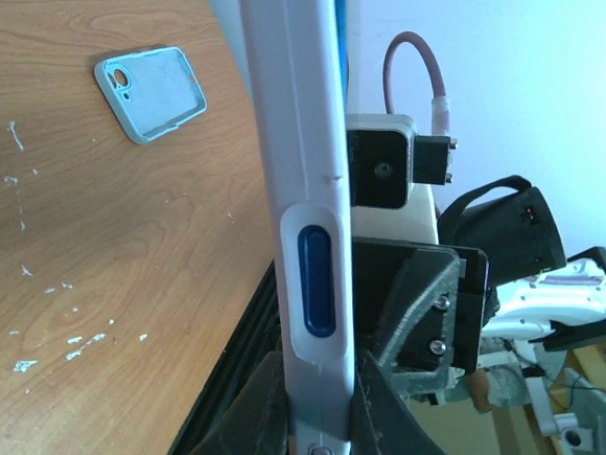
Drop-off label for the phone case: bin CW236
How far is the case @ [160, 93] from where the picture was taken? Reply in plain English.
The camera is 42.0 centimetres from the case @ [160, 93].
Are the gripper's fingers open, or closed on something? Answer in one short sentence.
The gripper is closed on something.
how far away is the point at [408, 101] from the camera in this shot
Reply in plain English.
64.4 centimetres.
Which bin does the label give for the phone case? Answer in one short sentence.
The phone case goes in bin CW236.
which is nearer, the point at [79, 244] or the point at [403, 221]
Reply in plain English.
The point at [403, 221] sits closer.
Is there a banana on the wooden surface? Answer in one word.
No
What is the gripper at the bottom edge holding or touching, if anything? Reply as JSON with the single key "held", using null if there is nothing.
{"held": "long white object with a dark blue oval on it"}
